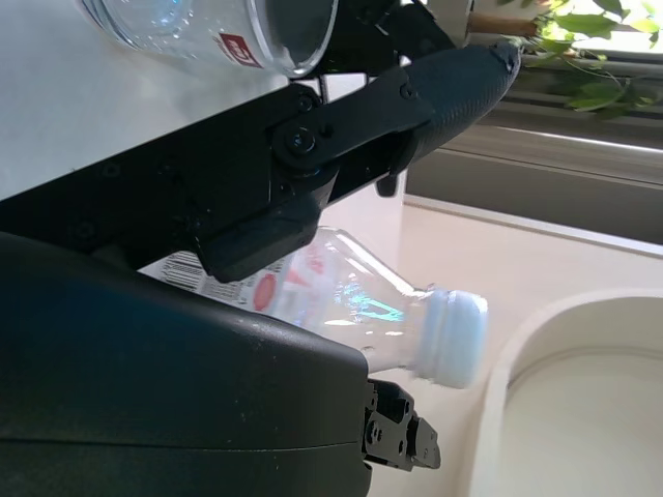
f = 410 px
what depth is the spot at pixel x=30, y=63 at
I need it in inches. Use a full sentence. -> In camera coordinates, the spot at pixel x=30, y=63 has a depth of 5.6 in.
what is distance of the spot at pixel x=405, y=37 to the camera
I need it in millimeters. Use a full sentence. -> The spot at pixel x=405, y=37 appears at a camera distance of 216 mm.
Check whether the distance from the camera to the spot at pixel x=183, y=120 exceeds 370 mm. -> no
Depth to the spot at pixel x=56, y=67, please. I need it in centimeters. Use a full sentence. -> Seen from the camera, the spot at pixel x=56, y=67 lies at a depth of 14.9 cm.
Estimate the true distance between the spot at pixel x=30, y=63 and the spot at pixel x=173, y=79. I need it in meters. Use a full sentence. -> The segment joining the spot at pixel x=30, y=63 and the spot at pixel x=173, y=79 has a length of 0.065 m.
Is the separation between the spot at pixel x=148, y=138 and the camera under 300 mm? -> yes
